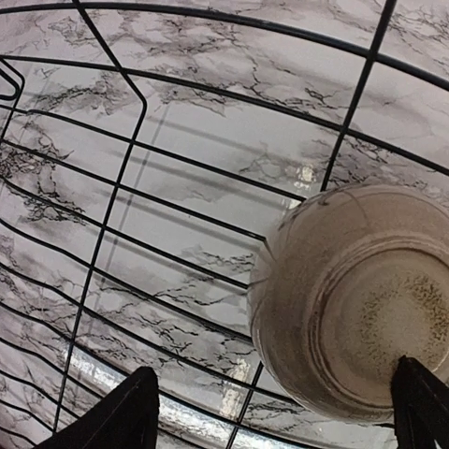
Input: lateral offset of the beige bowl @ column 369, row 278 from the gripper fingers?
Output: Right 0.029 metres.
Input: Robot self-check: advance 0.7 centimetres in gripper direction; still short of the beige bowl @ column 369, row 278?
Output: Yes.
